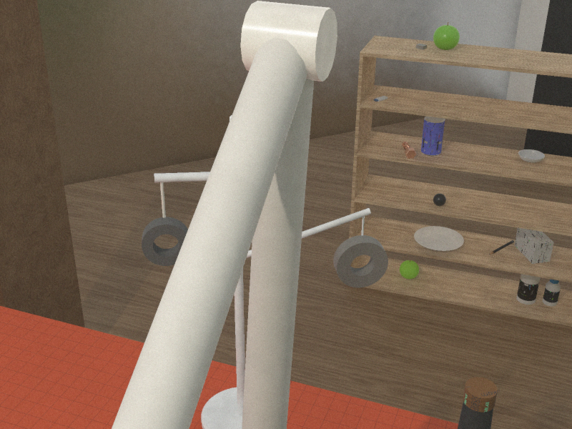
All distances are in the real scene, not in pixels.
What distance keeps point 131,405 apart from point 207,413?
66.3cm

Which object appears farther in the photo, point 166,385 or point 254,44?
point 254,44

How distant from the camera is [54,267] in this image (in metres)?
2.049

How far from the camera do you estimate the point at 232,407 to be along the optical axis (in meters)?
1.092

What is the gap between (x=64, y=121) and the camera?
325.1cm

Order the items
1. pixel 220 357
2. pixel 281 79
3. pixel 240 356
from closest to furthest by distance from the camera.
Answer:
pixel 281 79
pixel 240 356
pixel 220 357

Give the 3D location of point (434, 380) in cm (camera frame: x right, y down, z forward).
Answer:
(44.7, 49.9, 224.7)

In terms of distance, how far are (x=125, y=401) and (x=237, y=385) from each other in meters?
0.620

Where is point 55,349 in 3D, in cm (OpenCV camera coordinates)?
(-37.9, 22.2, 122.5)

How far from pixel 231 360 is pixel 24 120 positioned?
0.965 m

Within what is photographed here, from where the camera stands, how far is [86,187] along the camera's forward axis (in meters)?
3.362

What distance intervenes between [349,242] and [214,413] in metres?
0.337

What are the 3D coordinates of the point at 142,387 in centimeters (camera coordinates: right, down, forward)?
(-8.5, 10.3, 44.4)

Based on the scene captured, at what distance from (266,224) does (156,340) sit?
0.199 metres

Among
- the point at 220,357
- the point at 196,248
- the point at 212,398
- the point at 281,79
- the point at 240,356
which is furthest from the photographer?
the point at 220,357

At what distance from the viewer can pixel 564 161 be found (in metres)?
2.413

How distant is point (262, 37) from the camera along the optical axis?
1.903 feet

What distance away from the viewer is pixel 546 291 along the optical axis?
2.560 m

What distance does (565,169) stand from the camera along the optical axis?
7.725ft

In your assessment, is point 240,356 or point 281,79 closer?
point 281,79

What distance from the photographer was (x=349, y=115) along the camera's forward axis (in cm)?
392.9

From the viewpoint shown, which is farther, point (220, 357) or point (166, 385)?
point (220, 357)

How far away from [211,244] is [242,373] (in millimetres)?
588
